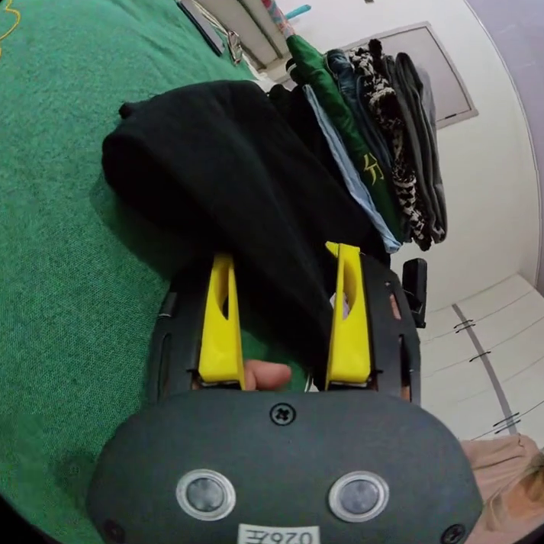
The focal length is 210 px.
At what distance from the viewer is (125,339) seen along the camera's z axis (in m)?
0.090

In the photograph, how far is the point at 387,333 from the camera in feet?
0.241

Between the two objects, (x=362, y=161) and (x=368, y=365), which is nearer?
(x=368, y=365)

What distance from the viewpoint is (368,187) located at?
34.5cm

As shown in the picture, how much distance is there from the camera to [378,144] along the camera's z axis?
310 mm

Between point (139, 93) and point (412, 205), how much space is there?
0.433 meters

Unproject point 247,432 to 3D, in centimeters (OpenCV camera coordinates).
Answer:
(-0.7, 4.1, 4.7)

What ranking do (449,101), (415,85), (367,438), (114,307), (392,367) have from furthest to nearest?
(449,101) → (415,85) → (114,307) → (392,367) → (367,438)

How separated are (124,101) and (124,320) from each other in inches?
6.36

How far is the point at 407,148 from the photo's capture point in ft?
0.993

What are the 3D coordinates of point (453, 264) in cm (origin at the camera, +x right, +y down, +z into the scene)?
(224.8, -4.1, 208.9)

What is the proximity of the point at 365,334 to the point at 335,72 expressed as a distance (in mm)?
435

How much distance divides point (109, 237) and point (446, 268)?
304.8 cm

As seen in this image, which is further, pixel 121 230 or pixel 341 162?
pixel 341 162

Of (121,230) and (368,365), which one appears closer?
(368,365)

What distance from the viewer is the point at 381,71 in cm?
23.8

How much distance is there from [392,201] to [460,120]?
240.1cm

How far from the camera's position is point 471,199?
65.58 inches

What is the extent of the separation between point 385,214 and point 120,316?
409 millimetres

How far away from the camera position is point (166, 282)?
0.121 metres

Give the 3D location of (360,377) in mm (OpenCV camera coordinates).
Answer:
(28, 36, 64)

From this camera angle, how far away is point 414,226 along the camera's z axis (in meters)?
0.347

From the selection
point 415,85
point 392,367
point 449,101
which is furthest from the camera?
point 449,101
